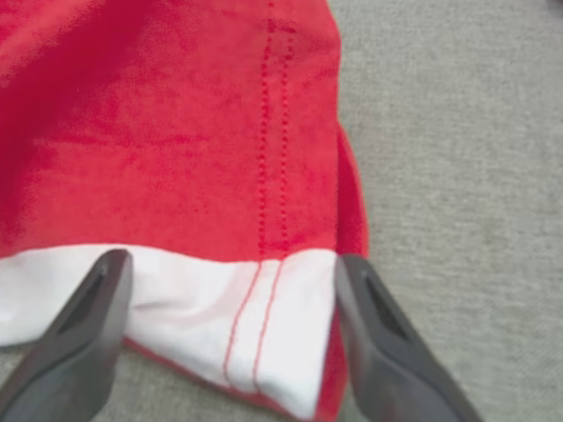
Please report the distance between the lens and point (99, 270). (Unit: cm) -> Approximately 9.5 cm.
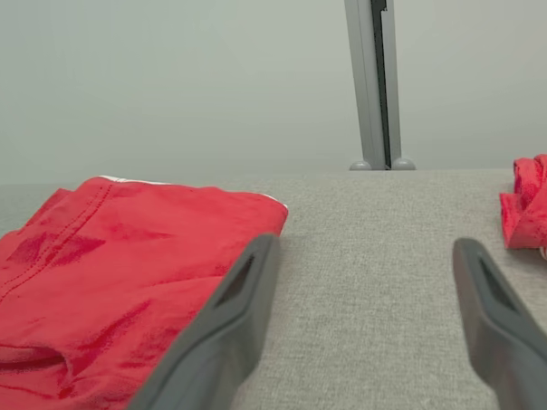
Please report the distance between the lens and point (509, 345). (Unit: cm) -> Approximately 6.9 cm.
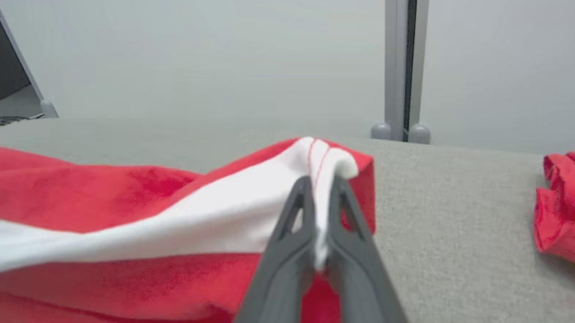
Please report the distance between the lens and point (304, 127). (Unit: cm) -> Approximately 73.3 cm.
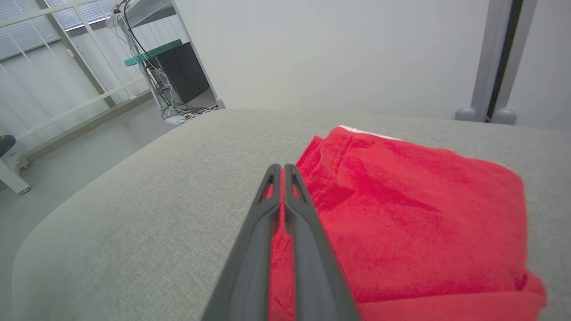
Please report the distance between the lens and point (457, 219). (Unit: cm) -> Approximately 11.5 cm.
